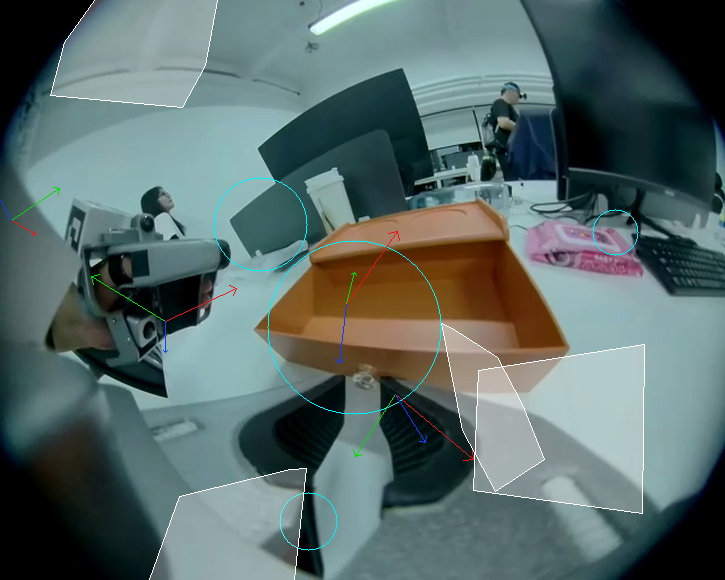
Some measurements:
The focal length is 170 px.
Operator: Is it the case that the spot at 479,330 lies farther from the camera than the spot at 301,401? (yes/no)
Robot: Yes.
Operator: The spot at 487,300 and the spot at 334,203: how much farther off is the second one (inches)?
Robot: 7.6 inches.
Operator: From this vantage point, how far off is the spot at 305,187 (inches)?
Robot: 18.2 inches.
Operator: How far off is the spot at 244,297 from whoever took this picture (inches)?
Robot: 17.3 inches.
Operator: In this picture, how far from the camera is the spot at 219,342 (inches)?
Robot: 11.5 inches.
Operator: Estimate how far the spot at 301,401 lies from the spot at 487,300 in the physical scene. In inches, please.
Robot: 7.7 inches.
